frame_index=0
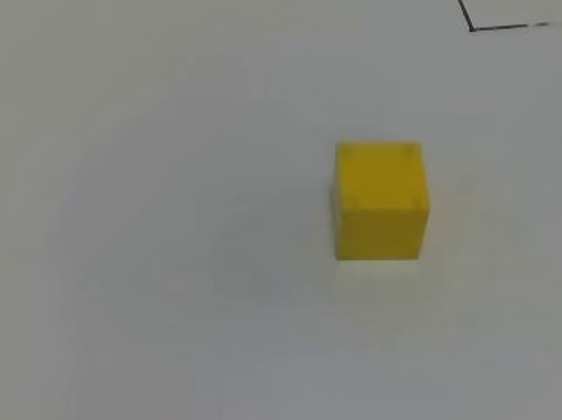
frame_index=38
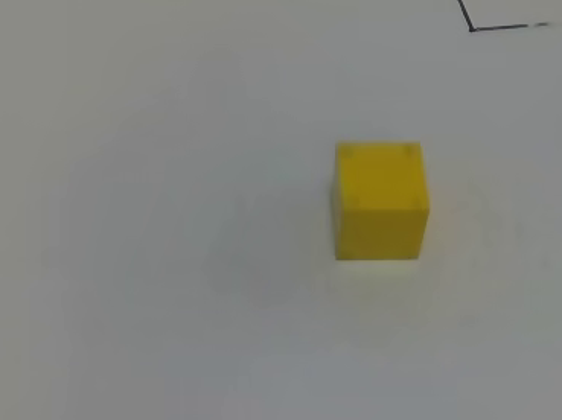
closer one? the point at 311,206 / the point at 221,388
the point at 221,388
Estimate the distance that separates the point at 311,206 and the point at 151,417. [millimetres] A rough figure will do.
134 millimetres
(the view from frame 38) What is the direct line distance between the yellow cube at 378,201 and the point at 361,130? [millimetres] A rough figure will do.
94 millimetres
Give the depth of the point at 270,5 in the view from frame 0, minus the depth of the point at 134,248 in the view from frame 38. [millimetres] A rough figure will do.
115 millimetres
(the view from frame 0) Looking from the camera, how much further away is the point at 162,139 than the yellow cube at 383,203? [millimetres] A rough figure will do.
81 millimetres
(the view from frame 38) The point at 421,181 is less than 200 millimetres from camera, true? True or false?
false
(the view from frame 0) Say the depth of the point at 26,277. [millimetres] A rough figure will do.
434 millimetres
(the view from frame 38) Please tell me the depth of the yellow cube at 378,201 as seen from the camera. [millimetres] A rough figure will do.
410 millimetres
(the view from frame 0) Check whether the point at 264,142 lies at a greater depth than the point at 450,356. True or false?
true
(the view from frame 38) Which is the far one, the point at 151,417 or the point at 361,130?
the point at 361,130
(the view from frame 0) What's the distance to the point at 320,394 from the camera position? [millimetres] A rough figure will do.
394 millimetres
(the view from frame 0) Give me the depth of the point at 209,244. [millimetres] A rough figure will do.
447 millimetres
